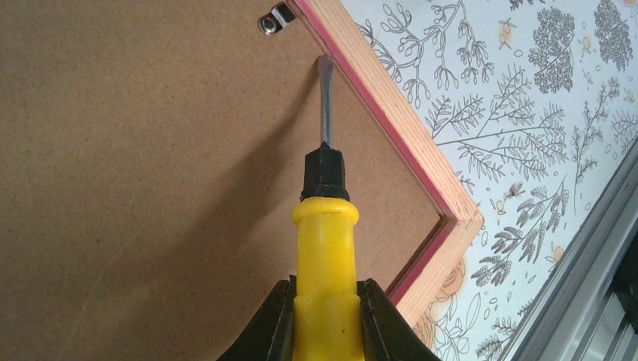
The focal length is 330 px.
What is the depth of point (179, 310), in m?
0.110
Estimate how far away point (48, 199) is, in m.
0.096
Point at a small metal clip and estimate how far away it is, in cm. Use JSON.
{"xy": [275, 20], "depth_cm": 12.8}
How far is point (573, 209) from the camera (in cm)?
22.6
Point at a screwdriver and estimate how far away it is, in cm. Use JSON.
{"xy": [329, 338], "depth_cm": 7.1}
